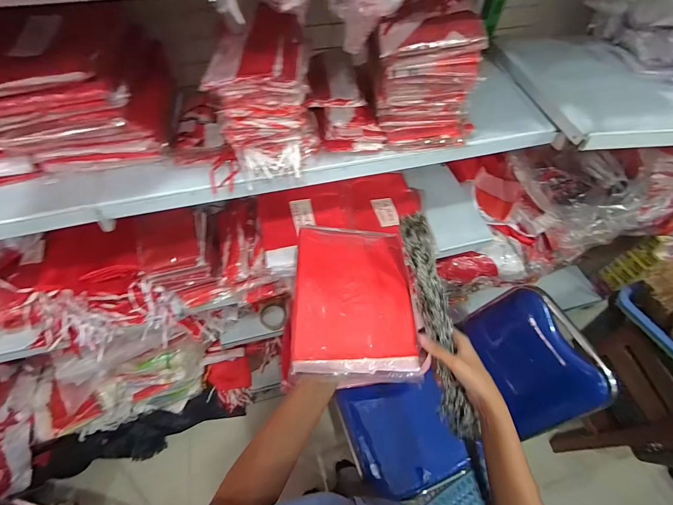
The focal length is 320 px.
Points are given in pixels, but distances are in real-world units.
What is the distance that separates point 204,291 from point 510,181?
0.988 m

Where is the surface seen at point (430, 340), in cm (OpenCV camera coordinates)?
(13.9, 13.0, 47.2)

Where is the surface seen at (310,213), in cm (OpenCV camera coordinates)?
(-5.9, -9.0, 74.3)

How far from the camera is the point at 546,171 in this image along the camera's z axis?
972 millimetres

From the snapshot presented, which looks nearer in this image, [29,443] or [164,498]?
[29,443]

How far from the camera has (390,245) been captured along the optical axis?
58.3 cm

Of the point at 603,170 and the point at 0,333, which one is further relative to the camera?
the point at 603,170

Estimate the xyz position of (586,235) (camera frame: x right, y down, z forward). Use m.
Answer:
(0.695, -0.047, 0.881)

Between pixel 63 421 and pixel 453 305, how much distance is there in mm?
1532

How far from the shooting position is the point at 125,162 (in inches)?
21.32

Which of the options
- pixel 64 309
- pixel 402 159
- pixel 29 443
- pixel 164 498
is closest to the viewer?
pixel 402 159

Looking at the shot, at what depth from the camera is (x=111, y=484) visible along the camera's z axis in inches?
47.81

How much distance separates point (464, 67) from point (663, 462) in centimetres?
166.2

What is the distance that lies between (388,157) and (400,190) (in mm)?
292

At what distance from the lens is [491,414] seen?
42.5 centimetres

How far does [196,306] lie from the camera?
82.7 cm

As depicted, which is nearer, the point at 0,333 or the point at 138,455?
the point at 0,333

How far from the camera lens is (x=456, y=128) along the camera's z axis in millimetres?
580

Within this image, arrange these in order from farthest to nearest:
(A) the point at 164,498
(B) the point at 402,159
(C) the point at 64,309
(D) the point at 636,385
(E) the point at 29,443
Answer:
1. (A) the point at 164,498
2. (E) the point at 29,443
3. (D) the point at 636,385
4. (C) the point at 64,309
5. (B) the point at 402,159

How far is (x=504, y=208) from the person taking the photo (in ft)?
3.398

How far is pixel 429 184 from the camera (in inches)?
41.03

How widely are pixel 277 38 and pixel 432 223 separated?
69.4 cm

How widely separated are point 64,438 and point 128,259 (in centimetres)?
90.6
